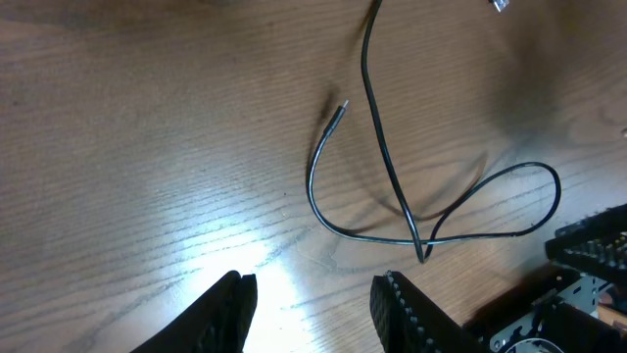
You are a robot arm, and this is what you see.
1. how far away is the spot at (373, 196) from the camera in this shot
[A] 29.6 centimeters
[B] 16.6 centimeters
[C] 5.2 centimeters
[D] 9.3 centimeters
A
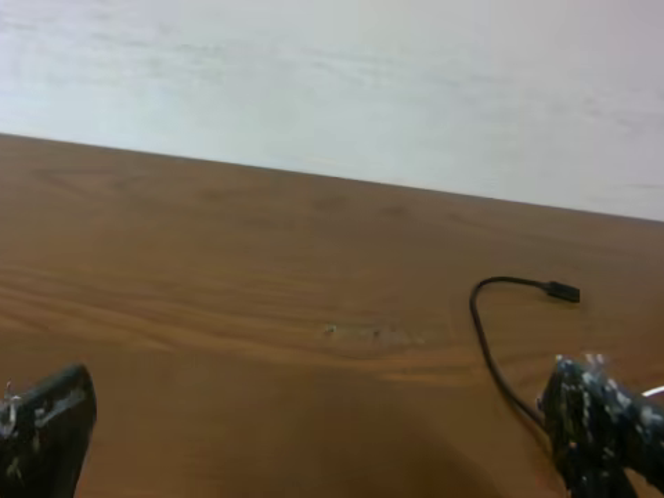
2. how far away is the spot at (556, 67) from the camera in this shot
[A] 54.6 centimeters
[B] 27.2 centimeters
A
